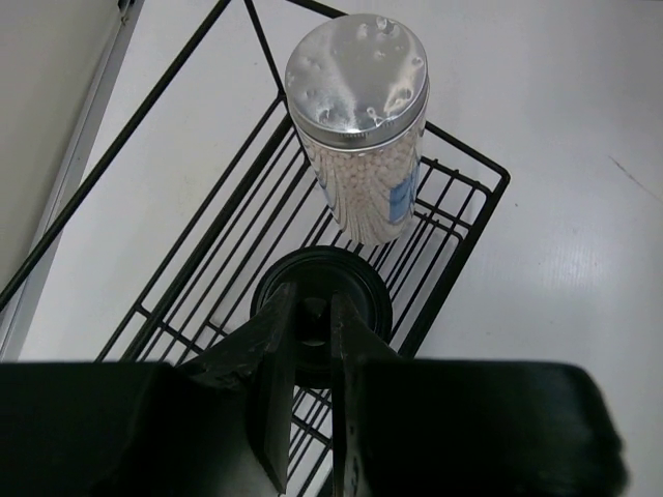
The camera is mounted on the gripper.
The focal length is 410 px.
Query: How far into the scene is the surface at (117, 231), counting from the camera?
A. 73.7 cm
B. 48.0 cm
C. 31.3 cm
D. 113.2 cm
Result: B.
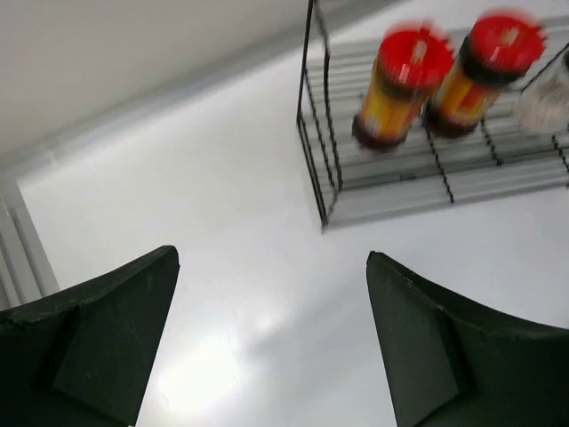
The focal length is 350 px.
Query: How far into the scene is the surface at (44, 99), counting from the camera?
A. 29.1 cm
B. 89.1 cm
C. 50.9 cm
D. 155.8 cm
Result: C.
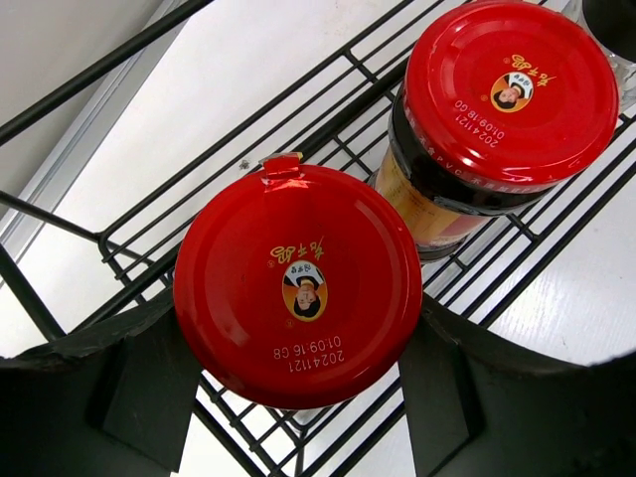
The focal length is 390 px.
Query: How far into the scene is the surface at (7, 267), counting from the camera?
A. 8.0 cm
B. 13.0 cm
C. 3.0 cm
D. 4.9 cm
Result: B.
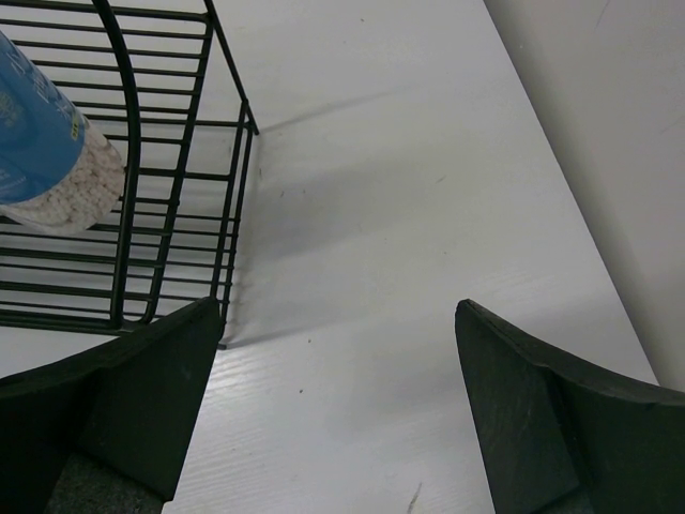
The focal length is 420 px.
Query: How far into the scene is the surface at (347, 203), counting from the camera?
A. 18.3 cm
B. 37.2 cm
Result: B.
